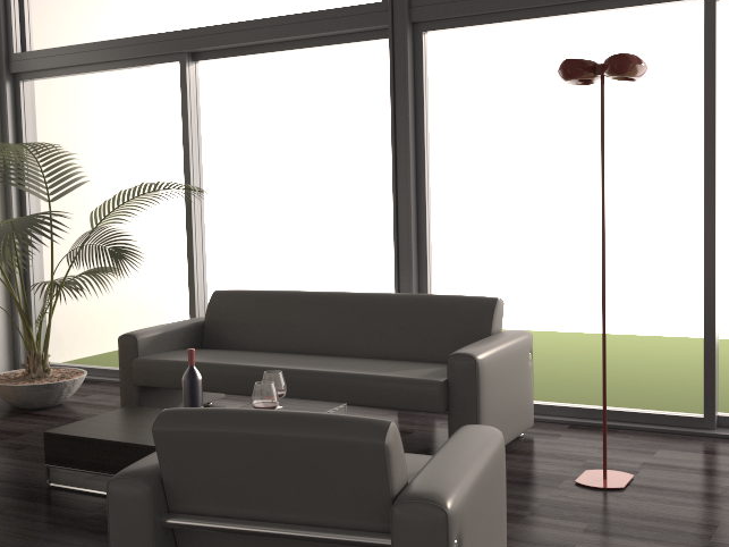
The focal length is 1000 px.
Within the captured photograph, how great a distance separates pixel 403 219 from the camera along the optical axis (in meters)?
5.83

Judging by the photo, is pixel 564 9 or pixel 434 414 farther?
pixel 434 414

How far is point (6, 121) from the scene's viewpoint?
7185 millimetres

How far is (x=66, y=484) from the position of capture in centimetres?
445

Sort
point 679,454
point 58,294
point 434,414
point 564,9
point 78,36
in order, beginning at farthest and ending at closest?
1. point 78,36
2. point 58,294
3. point 434,414
4. point 564,9
5. point 679,454

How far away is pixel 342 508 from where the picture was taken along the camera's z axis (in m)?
2.53

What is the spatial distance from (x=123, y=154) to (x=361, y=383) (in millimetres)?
4501

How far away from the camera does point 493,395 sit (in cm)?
470

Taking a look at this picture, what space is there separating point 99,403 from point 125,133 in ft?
9.99

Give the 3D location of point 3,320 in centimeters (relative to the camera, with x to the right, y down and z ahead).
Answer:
(-267, 35, 726)

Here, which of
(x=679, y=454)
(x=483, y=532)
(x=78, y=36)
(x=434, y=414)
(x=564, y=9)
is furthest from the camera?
(x=78, y=36)

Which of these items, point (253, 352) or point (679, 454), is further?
point (253, 352)

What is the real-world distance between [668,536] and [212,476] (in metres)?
1.91

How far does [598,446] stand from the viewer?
16.4 ft

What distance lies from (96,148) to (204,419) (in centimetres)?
602

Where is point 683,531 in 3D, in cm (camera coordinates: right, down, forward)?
(116, 94, 377)

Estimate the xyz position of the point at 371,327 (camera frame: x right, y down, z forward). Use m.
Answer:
(0.03, 0.29, 5.44)

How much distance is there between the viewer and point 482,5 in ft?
18.1

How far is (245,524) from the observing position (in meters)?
2.60

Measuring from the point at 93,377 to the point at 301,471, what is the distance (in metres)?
4.84

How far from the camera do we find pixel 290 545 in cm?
263

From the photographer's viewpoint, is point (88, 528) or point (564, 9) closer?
point (88, 528)

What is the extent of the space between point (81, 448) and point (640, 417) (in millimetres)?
2885
